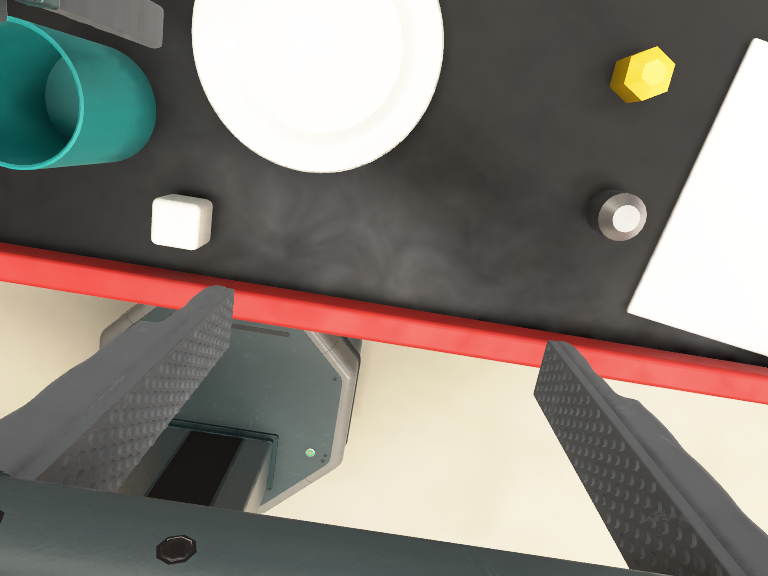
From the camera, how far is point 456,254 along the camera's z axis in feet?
1.428

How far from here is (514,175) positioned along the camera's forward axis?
41.7cm

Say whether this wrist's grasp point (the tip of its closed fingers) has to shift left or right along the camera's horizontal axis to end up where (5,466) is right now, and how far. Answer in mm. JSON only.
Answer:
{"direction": "left", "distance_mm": 65}

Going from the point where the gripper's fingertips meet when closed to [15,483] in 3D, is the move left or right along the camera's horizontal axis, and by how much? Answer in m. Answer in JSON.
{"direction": "left", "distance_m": 0.051}

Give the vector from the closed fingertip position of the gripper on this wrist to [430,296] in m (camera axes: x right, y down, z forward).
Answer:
(0.038, -0.014, 0.238)

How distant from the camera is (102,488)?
11.3cm

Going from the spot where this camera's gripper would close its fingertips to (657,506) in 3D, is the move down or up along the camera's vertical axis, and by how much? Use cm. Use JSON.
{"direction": "down", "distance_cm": 2.7}

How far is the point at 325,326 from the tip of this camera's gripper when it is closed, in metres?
0.221

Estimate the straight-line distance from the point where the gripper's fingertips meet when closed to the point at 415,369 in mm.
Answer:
1210

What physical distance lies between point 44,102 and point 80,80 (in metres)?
0.125

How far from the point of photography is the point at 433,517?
1.524 m

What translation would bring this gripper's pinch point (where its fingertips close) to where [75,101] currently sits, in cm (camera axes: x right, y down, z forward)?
(-23.6, -16.3, 19.8)

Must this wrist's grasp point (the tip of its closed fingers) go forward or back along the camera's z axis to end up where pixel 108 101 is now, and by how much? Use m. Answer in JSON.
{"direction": "forward", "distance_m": 0.133}

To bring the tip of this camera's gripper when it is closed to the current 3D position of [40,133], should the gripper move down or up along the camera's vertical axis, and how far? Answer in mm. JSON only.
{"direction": "up", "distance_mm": 135}

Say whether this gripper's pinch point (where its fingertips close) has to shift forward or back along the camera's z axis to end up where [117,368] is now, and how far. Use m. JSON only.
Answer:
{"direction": "back", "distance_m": 0.080}

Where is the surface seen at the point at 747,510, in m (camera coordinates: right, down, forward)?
(1.024, 0.627, 1.499)

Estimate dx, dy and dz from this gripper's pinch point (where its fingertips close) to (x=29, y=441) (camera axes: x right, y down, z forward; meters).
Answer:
(-0.066, 0.006, -0.111)

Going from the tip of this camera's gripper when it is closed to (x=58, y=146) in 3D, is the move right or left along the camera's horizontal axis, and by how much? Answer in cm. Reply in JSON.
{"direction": "left", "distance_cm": 24.5}

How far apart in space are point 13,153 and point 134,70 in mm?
101

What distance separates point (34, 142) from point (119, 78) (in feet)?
0.268
